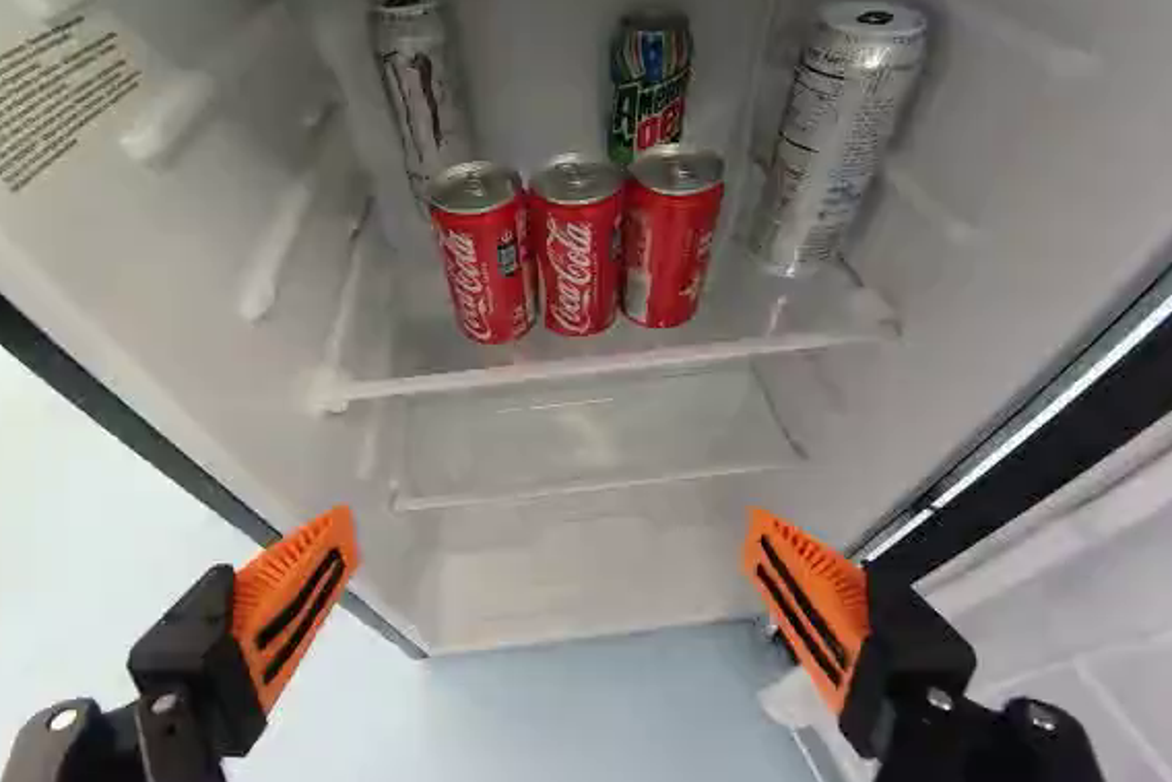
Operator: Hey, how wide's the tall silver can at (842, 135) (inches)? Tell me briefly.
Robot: The tall silver can at (842, 135) is roughly 2.5 inches across.
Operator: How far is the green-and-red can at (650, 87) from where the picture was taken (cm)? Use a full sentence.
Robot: From the lens, the green-and-red can at (650, 87) is about 38.8 centimeters away.
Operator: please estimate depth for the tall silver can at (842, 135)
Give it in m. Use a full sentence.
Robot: The tall silver can at (842, 135) sits 0.285 meters from the camera.
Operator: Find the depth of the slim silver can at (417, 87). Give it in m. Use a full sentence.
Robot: The range from the camera to the slim silver can at (417, 87) is 0.349 meters.
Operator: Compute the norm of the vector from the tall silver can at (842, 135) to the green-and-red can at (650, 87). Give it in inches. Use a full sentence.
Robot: A straight line from the tall silver can at (842, 135) to the green-and-red can at (650, 87) would be 6.6 inches long.
